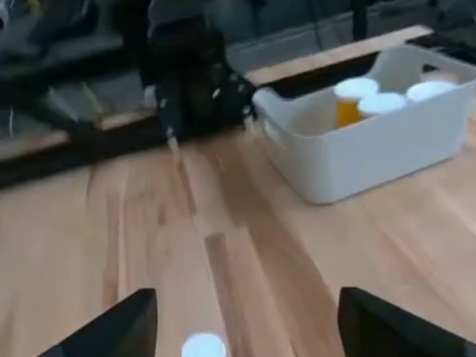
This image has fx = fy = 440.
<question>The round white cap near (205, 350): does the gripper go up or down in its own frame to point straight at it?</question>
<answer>down</answer>
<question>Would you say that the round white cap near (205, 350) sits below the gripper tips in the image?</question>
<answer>yes</answer>
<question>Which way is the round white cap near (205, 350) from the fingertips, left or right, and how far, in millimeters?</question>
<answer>left: 15 mm</answer>
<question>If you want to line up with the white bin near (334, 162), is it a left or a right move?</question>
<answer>right</answer>
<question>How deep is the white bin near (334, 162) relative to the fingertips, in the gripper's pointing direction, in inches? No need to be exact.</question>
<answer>approximately 12 in</answer>
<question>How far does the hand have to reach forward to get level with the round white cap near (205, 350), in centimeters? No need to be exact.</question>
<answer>approximately 12 cm</answer>
